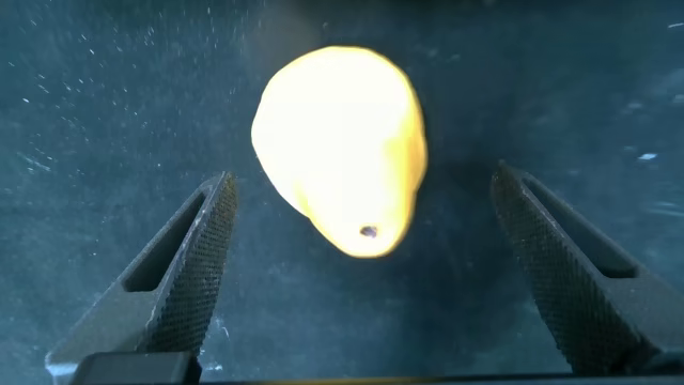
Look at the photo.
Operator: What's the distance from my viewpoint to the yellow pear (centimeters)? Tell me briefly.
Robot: I'd say 10.8 cm.
